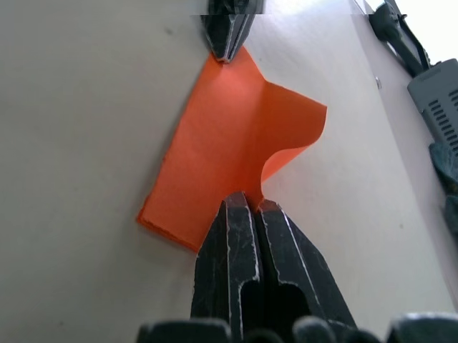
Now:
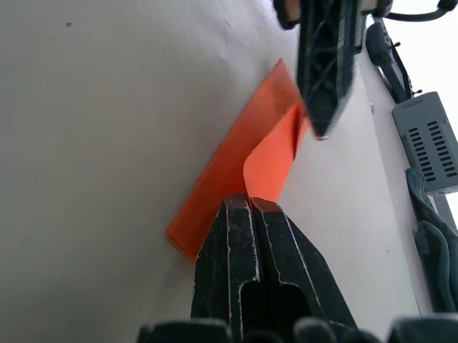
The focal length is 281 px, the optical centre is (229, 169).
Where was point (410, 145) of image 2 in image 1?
[432, 119]
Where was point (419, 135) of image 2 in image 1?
[441, 107]
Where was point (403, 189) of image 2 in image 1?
[425, 165]
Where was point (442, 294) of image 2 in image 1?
out of view
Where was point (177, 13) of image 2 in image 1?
out of view
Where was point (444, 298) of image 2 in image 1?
out of view
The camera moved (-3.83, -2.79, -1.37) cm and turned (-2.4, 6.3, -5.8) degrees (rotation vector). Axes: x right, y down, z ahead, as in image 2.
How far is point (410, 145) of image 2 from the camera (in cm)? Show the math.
Match in image 1: (432, 119)
Lens distortion: small
Corrected for the turn = (432, 119) rotated by (2.4, -6.3, 5.8) degrees = (394, 129)
Parallax in x = 394 − 410 = -16 px
Pixels from centre = 394 − 229 = 165 px
Depth = (focal length × move right − pixels from centre × move ahead) ÷ parallax = (281 × (-3.83) − 165 × (-1.37)) ÷ (-16) = (-1076.23 − (-226.05)) ÷ (-16) = -850.18 ÷ (-16) = 53.1 cm
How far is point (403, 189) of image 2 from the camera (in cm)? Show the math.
Match in image 1: (425, 165)
Lens distortion: small
Corrected for the turn = (425, 165) rotated by (2.4, -6.3, 5.8) degrees = (382, 171)
Parallax in x = 382 − 403 = -21 px
Pixels from centre = 382 − 229 = 153 px
Depth = (focal length × move right − pixels from centre × move ahead) ÷ parallax = (281 × (-3.83) − 153 × (-1.37)) ÷ (-21) = (-1076.23 − (-209.61)) ÷ (-21) = -866.62 ÷ (-21) = 41.3 cm
